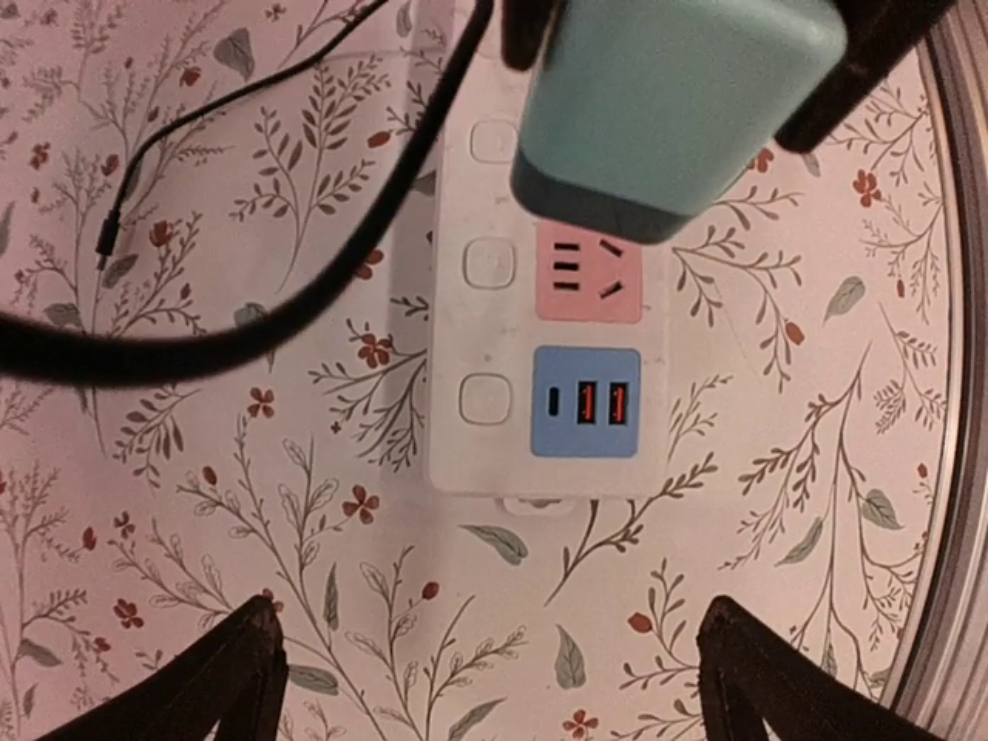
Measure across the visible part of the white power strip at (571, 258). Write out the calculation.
True size ~ 7.3 cm
Opposite edges: (434, 257), (664, 260)
Size in the image = sqrt((664 - 434)**2 + (260 - 257)**2) = 230 px
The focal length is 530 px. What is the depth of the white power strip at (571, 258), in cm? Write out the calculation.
Distance from the camera = focal length * true size / size in the image = 530 * 7.3 / 230 = 16.8 cm
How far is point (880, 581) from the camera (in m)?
0.188
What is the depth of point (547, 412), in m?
0.160
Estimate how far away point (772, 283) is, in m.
0.192
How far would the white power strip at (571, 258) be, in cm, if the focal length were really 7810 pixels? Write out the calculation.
Distance from the camera = focal length * true size / size in the image = 7810 * 7.3 / 230 = 247.9 cm
